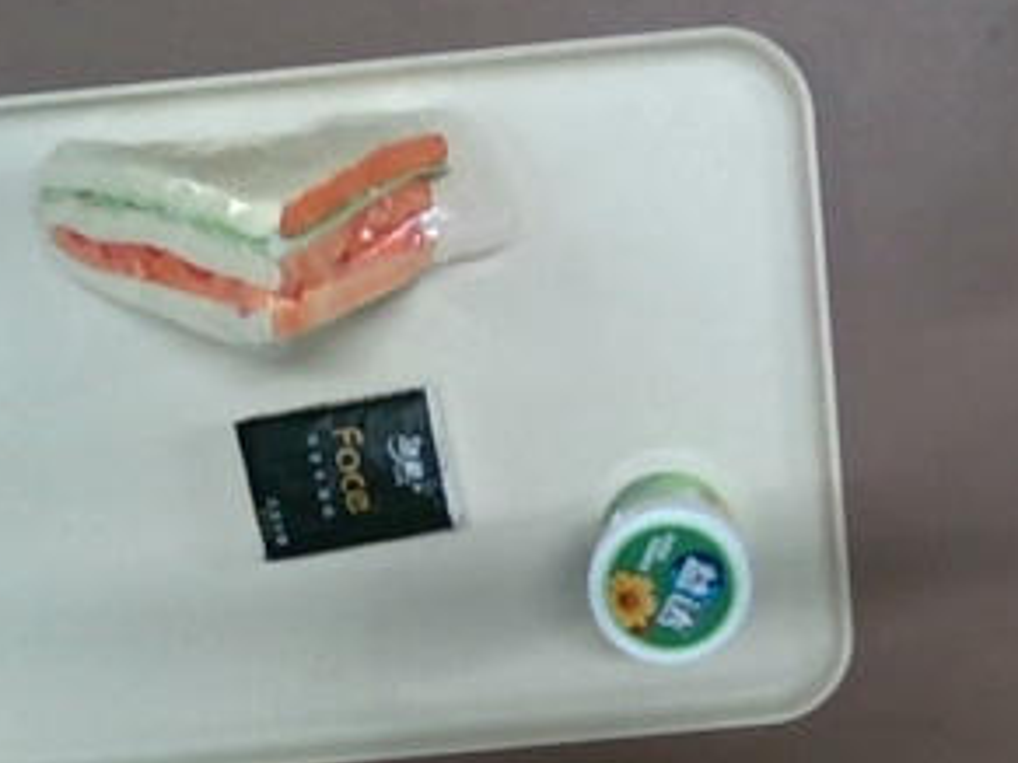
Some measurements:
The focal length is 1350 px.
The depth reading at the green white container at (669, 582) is 45 cm.
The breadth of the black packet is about 7 cm.
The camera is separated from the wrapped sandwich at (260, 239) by 41 cm.
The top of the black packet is 3 cm above the work surface.
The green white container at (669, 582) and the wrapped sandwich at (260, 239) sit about 17 cm from each other.
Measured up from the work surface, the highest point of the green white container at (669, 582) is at 8 cm.
